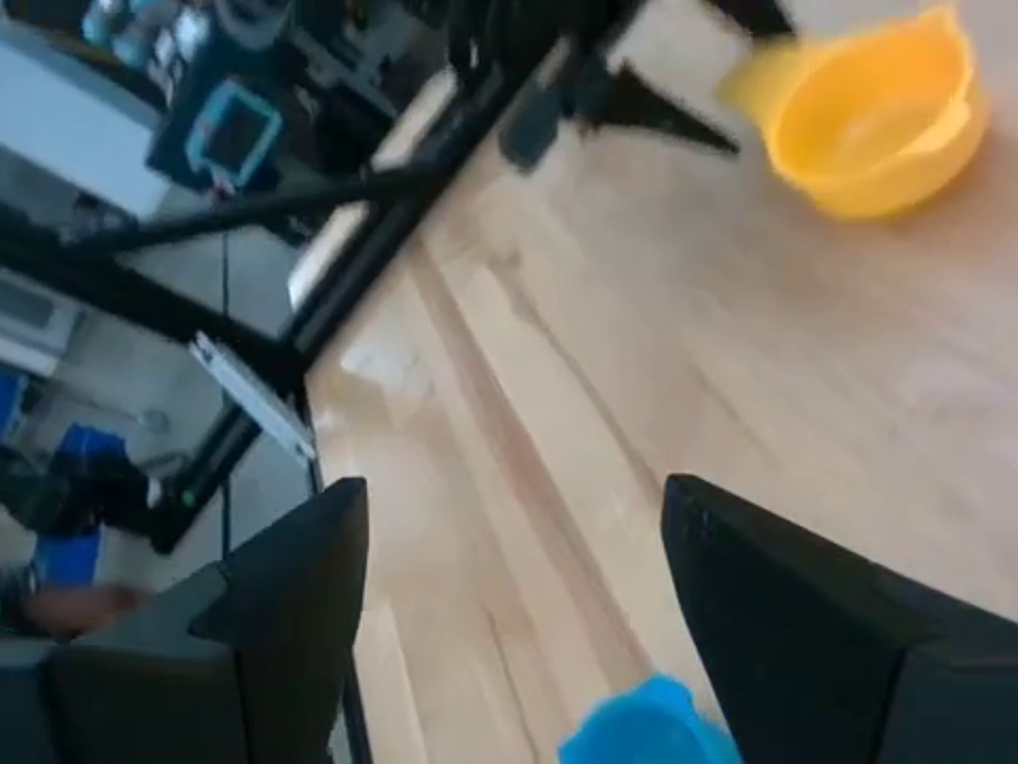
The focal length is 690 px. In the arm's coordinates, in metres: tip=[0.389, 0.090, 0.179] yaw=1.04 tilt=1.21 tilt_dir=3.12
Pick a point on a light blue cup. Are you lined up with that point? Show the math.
Light blue cup: pixel (643, 728)
Going straight down, the gripper lands at: (968, 667)
Gap right in the picture ≈ -0.099 m
Gap up in the picture ≈ -0.009 m
Picture right, in the arm's axes = (cos(yaw), sin(yaw)) = (cos(1.04), sin(1.04)) = (0.506, 0.862)
Picture up, in the arm's axes = (-sin(yaw), cos(yaw)) = (-0.862, 0.506)
Move = gap right × picture right + gap up × picture up = -0.099 × (0.506, 0.862) + (-0.009) × (-0.862, 0.506) = (-0.042, -0.090) m
Target = tip + move = (0.389, 0.090) + (-0.042, -0.090) = (0.347, 0.000) m
Length of the move = √((-0.042)² + (-0.090)²) = 0.099 m
Lined up (within 0.02 m)? 0.099 ≥ 0.02, so no
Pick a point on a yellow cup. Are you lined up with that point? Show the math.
Yellow cup: pixel (864, 107)
Going straight down, the gripper lands at: (968, 667)
Gap right in the picture ≈ 0.047 m (measured parallel to the ground, though from here the point appears left of the landing spot)
Gap up in the picture ≈ 0.214 m
Picture right, in the arm's axes = (cos(yaw), sin(yaw)) = (cos(1.04), sin(1.04)) = (0.506, 0.862)
Picture up, in the arm's axes = (-sin(yaw), cos(yaw)) = (-0.862, 0.506)
Move = gap right × picture right + gap up × picture up = 0.047 × (0.506, 0.862) + 0.214 × (-0.862, 0.506) = (-0.161, 0.149) m
Target = tip + move = (0.389, 0.090) + (-0.161, 0.149) = (0.228, 0.239) m
Length of the move = √((-0.161)² + 0.149²) = 0.219 m
Lined up (within 0.02 m)? 0.219 ≥ 0.02, so no
